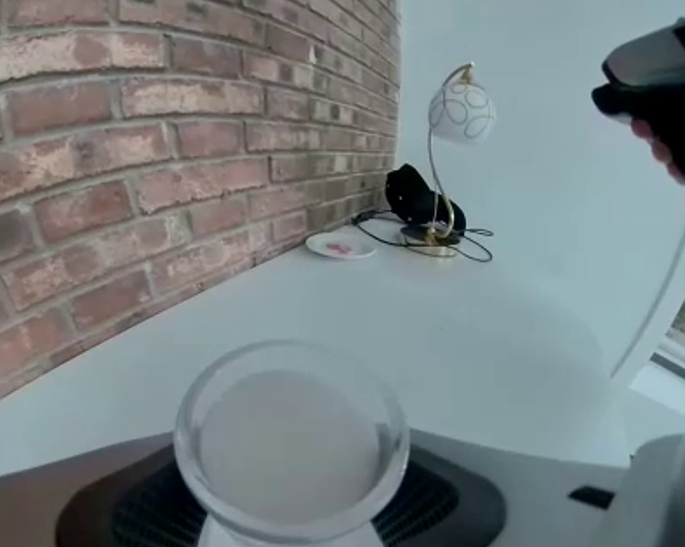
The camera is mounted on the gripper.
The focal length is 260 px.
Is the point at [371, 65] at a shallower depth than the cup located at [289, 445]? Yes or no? no
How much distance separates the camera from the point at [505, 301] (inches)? 17.8in
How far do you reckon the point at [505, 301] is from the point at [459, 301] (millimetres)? 99mm
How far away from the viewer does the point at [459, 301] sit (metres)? 0.433m
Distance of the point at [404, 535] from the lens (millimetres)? 71mm
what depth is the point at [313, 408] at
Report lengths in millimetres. 88mm
